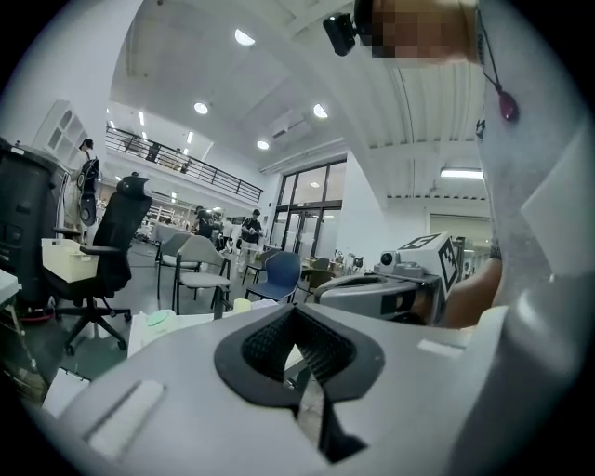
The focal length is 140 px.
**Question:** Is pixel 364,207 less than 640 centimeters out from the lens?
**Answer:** yes

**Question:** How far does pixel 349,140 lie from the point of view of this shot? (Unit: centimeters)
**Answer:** 157.5

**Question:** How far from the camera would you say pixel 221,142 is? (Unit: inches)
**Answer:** 204.4

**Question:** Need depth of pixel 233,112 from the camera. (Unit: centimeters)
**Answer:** 410.8

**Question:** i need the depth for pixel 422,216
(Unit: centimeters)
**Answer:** 267.7

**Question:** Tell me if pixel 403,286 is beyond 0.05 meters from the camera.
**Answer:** yes

